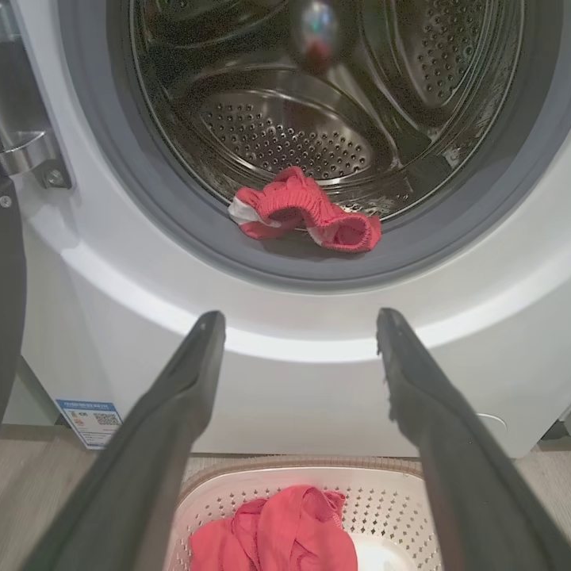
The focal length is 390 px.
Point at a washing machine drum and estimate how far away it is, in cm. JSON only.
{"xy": [411, 96], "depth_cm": 59.5}
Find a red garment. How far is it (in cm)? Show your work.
Location: (284, 536)
Edge pixels: (200, 528), (342, 528)
Size in pixels = 342 - 200 = 142 px
Physical size: about 15.0 cm
Depth = focal length * physical size / size in pixels = 390 * 15.0 / 142 = 41.2 cm
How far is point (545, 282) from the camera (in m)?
0.334
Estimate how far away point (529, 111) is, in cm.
26.9
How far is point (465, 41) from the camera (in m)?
0.541
